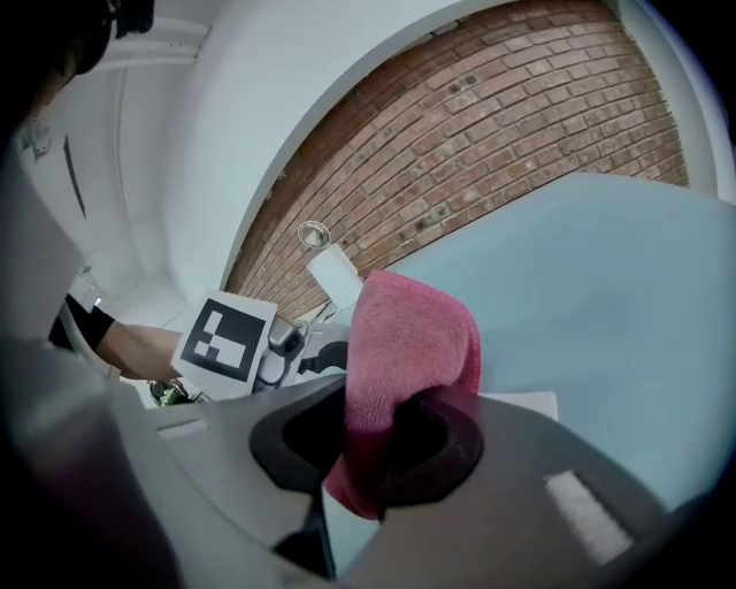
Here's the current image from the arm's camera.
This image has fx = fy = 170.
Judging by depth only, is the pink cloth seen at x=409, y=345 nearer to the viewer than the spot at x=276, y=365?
Yes.
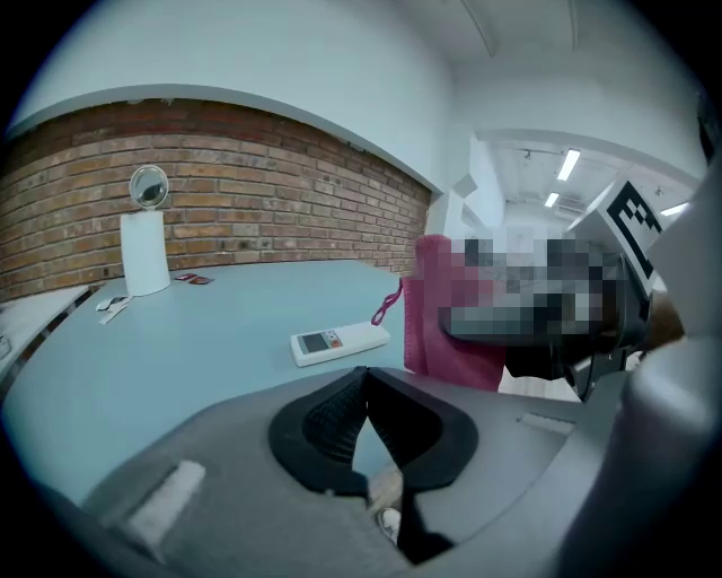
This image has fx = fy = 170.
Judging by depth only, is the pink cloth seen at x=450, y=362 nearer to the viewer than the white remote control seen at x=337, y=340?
Yes.
